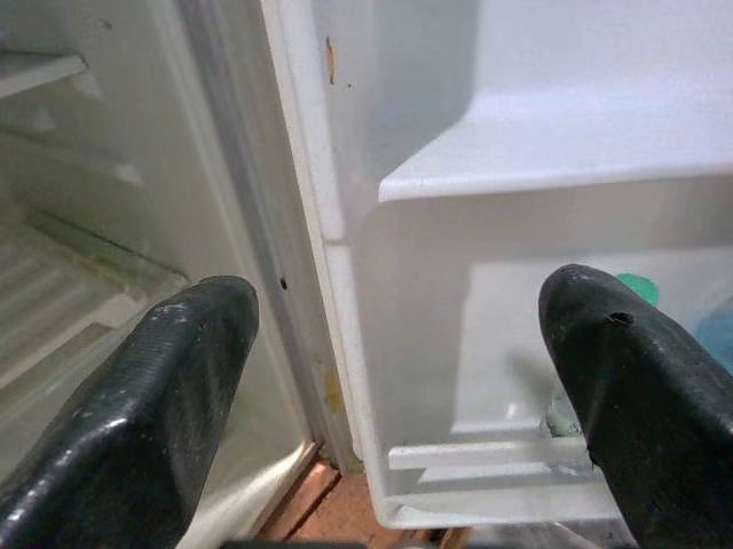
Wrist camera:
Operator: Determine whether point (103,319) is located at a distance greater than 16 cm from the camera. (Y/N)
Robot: Y
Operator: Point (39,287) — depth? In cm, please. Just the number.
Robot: 40
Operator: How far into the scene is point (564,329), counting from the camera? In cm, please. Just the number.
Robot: 9
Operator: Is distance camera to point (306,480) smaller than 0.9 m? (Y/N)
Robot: Y
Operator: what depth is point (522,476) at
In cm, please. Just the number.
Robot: 38
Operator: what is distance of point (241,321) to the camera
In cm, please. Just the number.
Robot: 9
